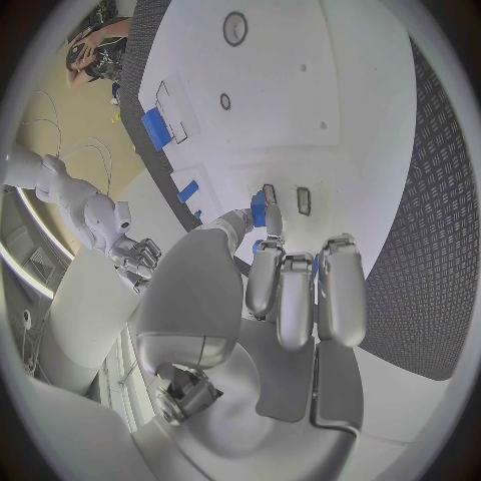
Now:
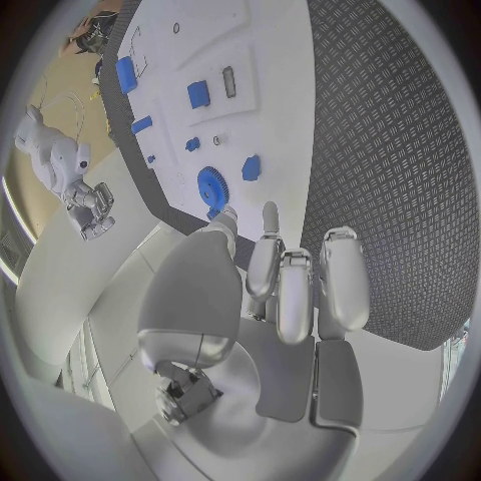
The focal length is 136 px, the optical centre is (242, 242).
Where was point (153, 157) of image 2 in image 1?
[200, 212]
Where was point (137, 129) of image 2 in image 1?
[185, 198]
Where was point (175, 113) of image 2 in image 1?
[228, 188]
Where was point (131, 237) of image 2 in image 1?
[166, 249]
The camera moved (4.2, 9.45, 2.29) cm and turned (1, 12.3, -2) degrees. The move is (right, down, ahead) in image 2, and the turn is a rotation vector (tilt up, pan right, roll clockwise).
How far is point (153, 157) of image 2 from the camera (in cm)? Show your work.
Match in image 1: (200, 212)
Lens distortion: too large to triangulate
Depth by eye: about 24.1 cm
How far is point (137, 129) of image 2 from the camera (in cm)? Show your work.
Match in image 1: (185, 198)
Lens distortion: too large to triangulate
Depth by eye: about 16.0 cm
